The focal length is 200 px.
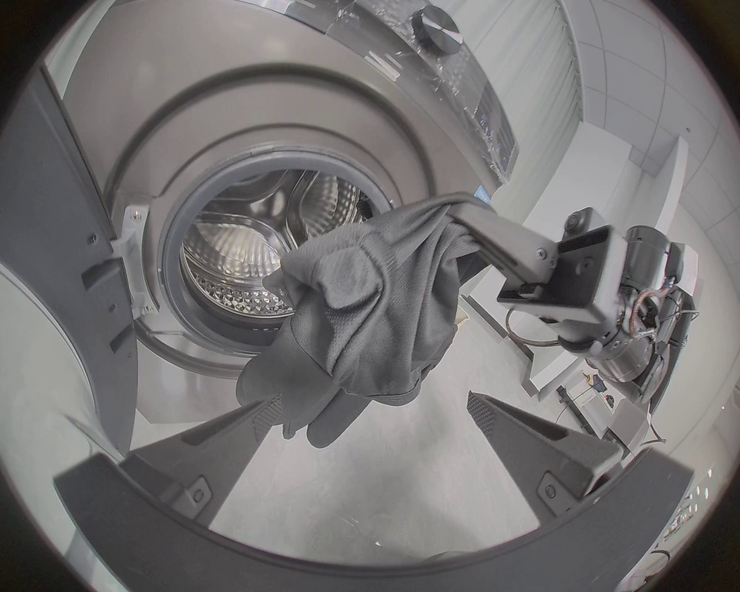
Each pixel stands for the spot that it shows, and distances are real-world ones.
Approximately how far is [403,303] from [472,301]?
255.7 cm

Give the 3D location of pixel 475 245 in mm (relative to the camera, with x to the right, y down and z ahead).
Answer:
(68, -32, 117)

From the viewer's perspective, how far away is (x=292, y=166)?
0.516 feet

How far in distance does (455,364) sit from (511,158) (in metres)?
1.174

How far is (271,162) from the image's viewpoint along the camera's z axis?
145mm

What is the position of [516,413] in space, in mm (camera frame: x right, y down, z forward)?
(61, 49, 63)

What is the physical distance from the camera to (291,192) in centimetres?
41.8

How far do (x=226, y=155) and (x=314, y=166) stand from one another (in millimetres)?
80

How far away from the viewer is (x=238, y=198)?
1.201 ft

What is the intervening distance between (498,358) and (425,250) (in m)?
1.990

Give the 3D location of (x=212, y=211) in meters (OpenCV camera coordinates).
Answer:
(-0.351, -0.188, 0.357)

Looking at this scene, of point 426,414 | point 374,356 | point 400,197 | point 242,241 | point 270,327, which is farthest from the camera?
point 426,414

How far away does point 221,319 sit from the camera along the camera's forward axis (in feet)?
0.936

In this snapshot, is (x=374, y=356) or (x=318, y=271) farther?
(x=374, y=356)

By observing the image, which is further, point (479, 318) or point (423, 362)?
point (479, 318)

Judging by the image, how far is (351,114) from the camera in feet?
0.489

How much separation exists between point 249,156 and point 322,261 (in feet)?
0.460

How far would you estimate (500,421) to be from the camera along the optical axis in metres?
0.068

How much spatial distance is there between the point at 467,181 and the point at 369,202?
6.58 inches

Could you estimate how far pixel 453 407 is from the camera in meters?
0.860

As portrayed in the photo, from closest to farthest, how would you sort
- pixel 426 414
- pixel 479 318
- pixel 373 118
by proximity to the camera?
pixel 373 118 → pixel 426 414 → pixel 479 318

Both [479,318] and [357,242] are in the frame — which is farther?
[479,318]

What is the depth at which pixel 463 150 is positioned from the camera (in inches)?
8.73
